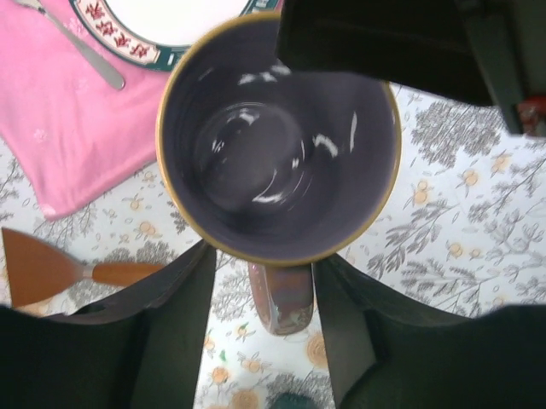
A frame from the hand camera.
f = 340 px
The spot at pixel (155, 328) lies at roughly 71 mm from the camera.
The handle at (280, 300) lies at roughly 131 mm from the camera.
The spot at pixel (241, 288) lies at roughly 338 mm from the camera.
The spot at pixel (488, 162) lies at roughly 302 mm from the camera.
The spot at pixel (417, 221) lies at roughly 315 mm from the camera.
The spot at pixel (144, 283) lies at roughly 94 mm from the camera.
distance from the handle at (280, 300) to the spot at pixel (488, 162) is roughly 272 mm
The segment joining the spot at pixel (155, 328) and the spot at pixel (144, 283) has a length of 26 mm.
